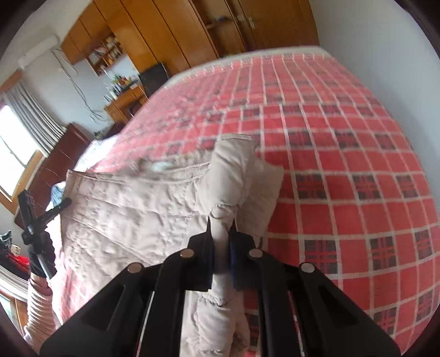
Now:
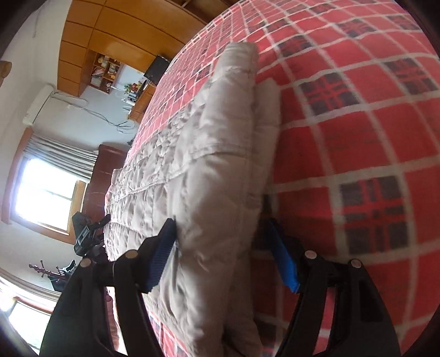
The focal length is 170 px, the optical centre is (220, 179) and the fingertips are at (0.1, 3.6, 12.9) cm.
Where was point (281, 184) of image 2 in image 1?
[271, 233]
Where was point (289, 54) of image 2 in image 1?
[294, 145]
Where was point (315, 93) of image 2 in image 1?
[303, 184]
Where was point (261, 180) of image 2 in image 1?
[264, 227]
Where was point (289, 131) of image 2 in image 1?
[282, 204]
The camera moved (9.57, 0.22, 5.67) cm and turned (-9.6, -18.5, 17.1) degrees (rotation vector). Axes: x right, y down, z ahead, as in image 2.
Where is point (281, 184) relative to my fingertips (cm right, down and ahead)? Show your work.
In image 1: (271, 233)
Lens distortion: too large to triangulate
Depth ≈ 12.0 cm
Right of the camera ≈ 4.5 cm
Down from the camera ≈ 0.4 cm
From the fingertips = (right, down, depth) − fingertips = (4.5, 0.4, 12.0) − (0.1, 3.6, 12.9) = (4.4, -3.2, -0.9) cm
Between the fingers? no
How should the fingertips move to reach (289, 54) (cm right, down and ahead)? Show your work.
In image 1: (294, 145)
Lens distortion: too large to triangulate
Depth ≈ 15.0 cm
Right of the camera ≈ 8.4 cm
Down from the camera ≈ -15.1 cm
From the fingertips = (right, down, depth) − fingertips = (8.4, -15.1, 15.0) − (0.1, 3.6, 12.9) = (8.3, -18.7, 2.1) cm
Between the fingers? no
